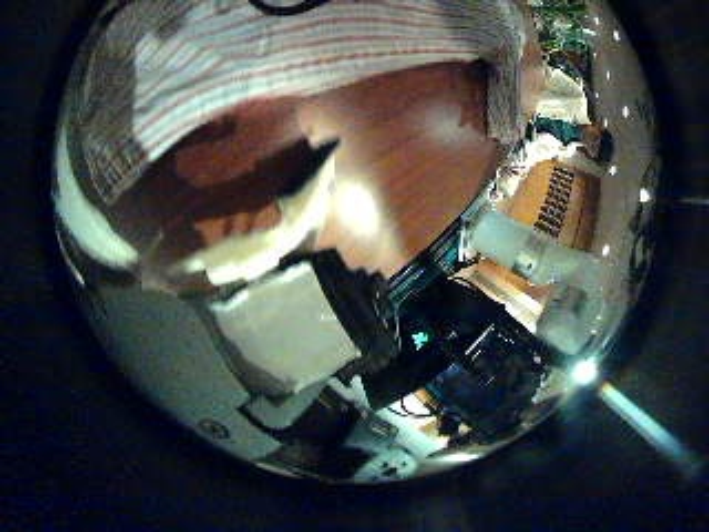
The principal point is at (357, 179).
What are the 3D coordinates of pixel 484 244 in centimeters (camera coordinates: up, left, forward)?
(-13.1, -25.4, 27.0)

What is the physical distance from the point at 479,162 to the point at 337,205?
0.460ft

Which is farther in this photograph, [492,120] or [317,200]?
[492,120]

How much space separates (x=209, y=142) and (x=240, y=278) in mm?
64

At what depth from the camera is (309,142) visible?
0.06 meters

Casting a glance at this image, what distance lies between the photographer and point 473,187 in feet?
0.47

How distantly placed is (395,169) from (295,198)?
2.02 inches

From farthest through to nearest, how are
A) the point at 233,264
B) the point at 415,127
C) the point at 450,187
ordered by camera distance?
the point at 450,187
the point at 415,127
the point at 233,264

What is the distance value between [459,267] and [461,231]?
15.9cm

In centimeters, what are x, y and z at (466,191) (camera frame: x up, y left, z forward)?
(-1.1, -10.1, 13.8)

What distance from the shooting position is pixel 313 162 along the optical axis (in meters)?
0.07

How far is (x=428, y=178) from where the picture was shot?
103 millimetres

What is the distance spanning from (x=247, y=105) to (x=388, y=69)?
6.0cm

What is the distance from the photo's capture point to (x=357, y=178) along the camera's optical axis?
7.8 cm

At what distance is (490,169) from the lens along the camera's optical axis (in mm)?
156

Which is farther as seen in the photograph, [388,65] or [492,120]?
[492,120]

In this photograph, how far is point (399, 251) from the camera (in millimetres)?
115

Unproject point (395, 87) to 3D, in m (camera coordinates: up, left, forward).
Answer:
(0.043, -0.018, 0.071)

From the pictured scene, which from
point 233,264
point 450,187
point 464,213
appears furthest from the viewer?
point 464,213

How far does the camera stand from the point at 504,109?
0.346 feet

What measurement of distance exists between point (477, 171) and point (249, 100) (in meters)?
0.18

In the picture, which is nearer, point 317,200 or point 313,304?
point 317,200

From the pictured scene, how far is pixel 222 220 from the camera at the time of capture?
0.05 metres
